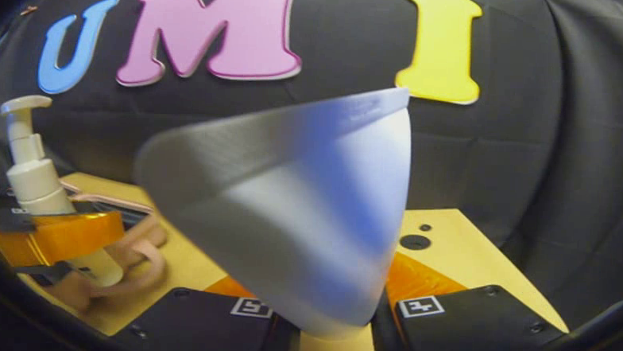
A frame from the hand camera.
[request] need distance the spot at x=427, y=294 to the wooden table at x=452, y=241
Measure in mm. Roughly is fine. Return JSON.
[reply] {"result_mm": 321}
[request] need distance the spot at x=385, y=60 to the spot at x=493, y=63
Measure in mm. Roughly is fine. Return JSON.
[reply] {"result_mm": 233}
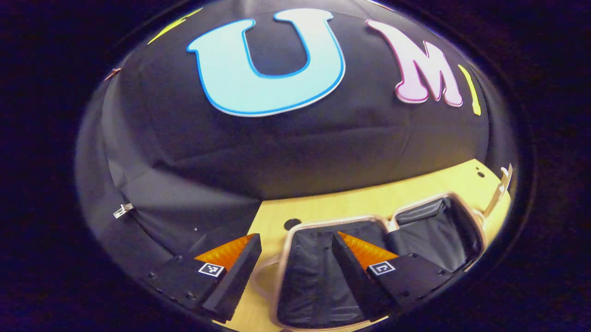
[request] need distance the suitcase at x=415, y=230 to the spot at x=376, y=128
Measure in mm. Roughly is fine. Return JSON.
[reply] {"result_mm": 289}
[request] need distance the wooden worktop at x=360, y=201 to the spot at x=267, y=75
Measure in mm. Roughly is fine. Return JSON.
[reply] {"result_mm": 447}
